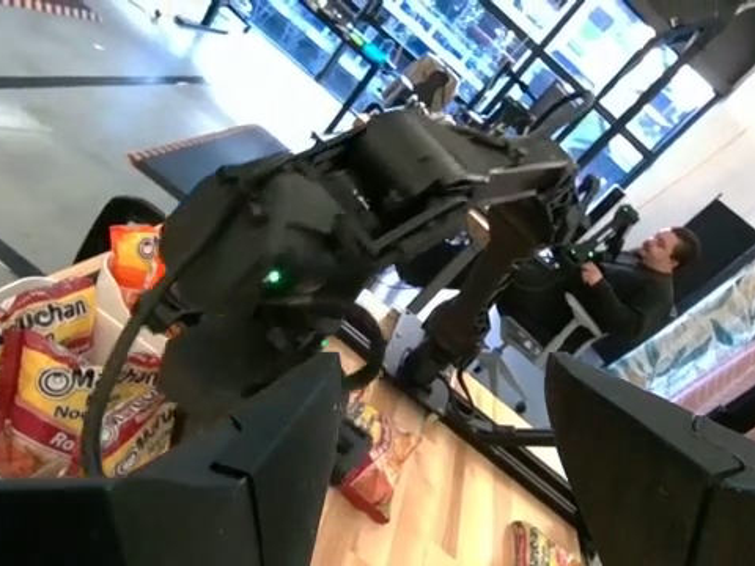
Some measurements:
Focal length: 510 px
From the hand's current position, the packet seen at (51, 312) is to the left.
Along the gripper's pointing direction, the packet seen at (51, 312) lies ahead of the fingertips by 23.8 cm.
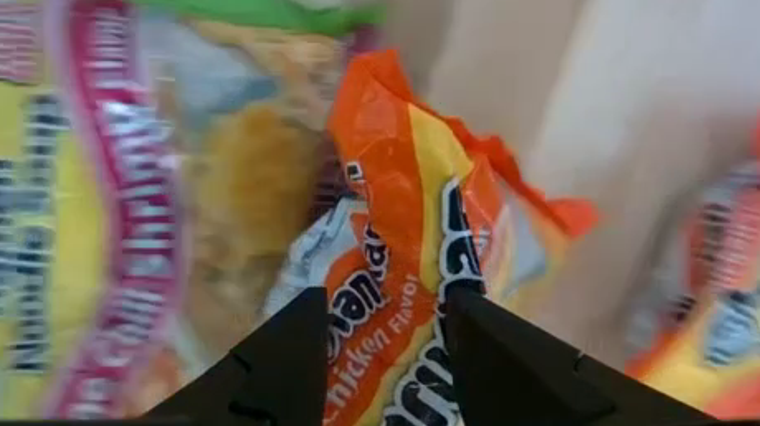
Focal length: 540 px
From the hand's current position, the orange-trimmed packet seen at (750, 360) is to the right.
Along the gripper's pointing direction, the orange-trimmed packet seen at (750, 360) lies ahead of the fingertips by 5.1 cm.
